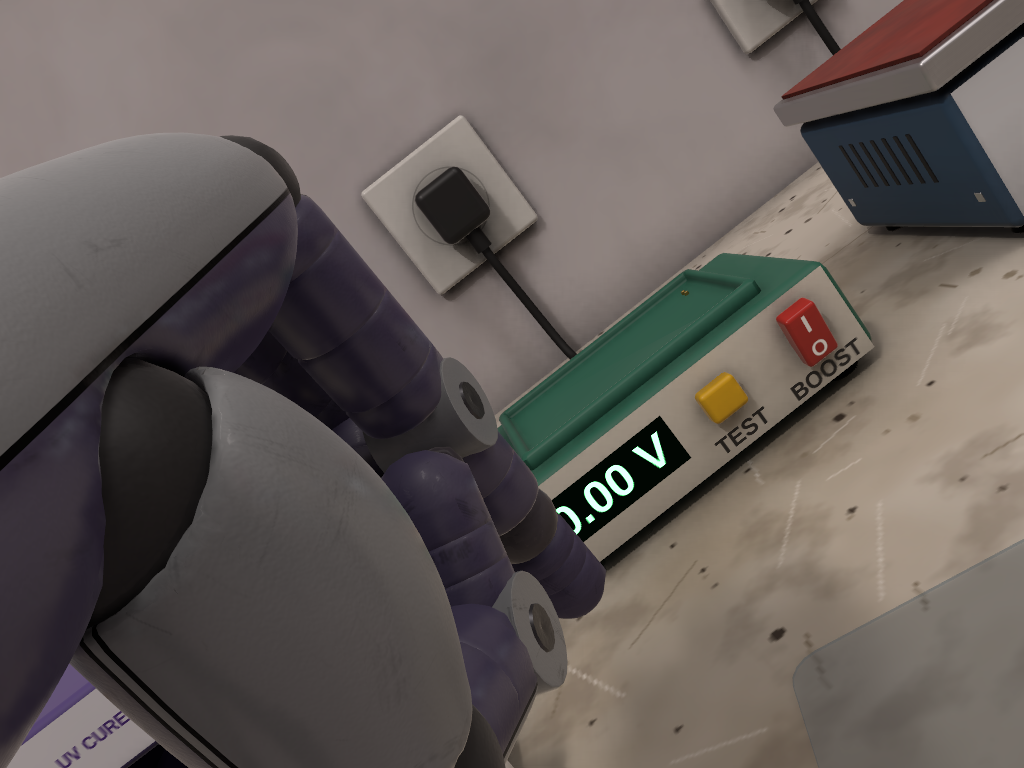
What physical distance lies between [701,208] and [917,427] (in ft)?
1.225

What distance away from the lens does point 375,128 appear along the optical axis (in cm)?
59.5

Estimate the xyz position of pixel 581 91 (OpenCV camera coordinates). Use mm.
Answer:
(46, -193, 608)

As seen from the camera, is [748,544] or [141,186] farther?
[748,544]

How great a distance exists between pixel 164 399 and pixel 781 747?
0.179 m

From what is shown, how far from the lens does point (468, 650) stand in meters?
0.123

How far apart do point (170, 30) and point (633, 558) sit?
44.7 cm

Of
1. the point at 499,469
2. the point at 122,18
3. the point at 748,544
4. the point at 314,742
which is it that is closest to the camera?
the point at 314,742

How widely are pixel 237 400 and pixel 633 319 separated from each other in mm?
333

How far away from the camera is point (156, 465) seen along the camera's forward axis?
0.077 meters

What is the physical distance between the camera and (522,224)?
60.9cm

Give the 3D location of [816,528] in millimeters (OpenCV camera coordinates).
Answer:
(90, 43, 273)

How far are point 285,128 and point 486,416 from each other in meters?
0.479

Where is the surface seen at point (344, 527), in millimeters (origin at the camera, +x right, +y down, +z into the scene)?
(-16, 13, 86)

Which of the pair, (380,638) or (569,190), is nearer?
(380,638)

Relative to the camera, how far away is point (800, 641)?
23.6 cm

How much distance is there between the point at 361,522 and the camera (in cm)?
8.8

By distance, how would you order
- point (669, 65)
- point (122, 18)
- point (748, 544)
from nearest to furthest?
point (748, 544), point (122, 18), point (669, 65)

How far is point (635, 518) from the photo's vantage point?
332mm

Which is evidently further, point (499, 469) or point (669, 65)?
point (669, 65)

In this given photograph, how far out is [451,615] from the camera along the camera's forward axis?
101 mm

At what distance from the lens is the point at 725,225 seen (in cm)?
63.6

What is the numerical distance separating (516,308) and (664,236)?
0.113 meters
